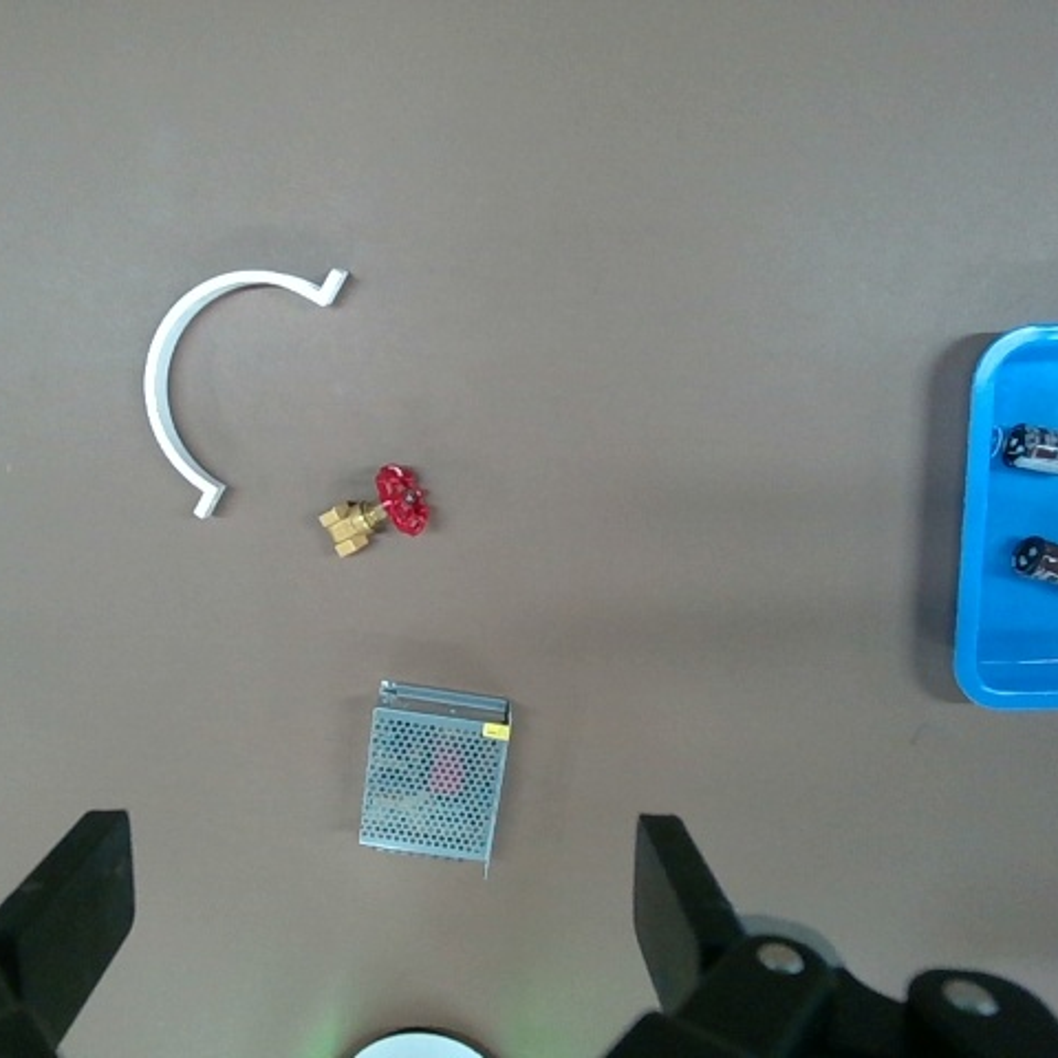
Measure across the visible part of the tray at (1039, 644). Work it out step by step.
Real size ≈ 26.0 cm
Opposite edges: (1044, 327), (1044, 706)
Size in pixels = 706 - 327 = 379 px
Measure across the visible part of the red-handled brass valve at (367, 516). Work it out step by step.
Real size ≈ 7.2 cm
Opposite edges: (332, 534), (423, 489)
Size in pixels = sqrt((423 - 332)^2 + (534 - 489)^2) = 102 px
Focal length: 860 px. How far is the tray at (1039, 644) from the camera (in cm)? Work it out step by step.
Distance = focal length * real size / size in pixels = 860 * 26.0 / 379 = 59.0 cm
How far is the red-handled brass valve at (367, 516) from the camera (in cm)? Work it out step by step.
Distance = focal length * real size / size in pixels = 860 * 7.2 / 102 = 60.7 cm
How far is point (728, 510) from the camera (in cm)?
61.0
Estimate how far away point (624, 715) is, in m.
0.64
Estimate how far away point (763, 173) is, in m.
0.57
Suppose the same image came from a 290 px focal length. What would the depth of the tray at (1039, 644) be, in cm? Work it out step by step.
Distance = focal length * real size / size in pixels = 290 * 26.0 / 379 = 19.9 cm
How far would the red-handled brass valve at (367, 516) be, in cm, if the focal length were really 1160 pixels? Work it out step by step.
Distance = focal length * real size / size in pixels = 1160 * 7.2 / 102 = 81.9 cm
